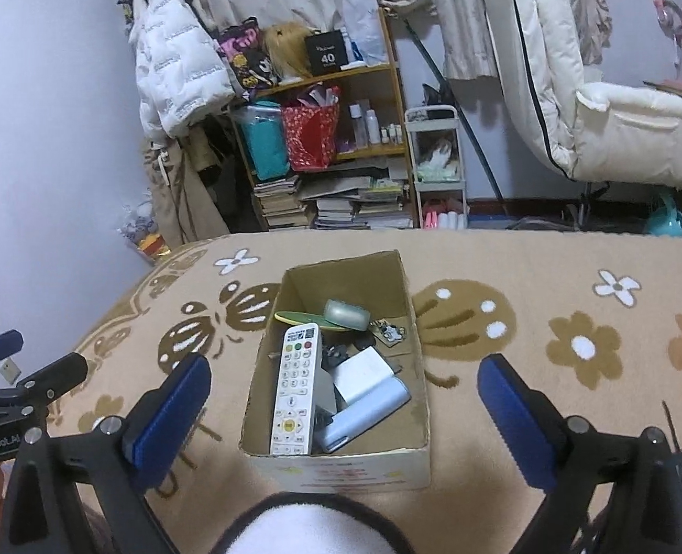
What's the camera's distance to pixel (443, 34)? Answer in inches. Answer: ~37.6 inches
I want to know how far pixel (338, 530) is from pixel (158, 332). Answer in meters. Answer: ~0.447 meters
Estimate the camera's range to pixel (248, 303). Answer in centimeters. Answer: ~52.9 centimeters
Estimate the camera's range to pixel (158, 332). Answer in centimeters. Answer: ~51.0 centimeters
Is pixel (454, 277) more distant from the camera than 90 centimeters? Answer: no
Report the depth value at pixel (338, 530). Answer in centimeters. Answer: ~23.2 centimeters
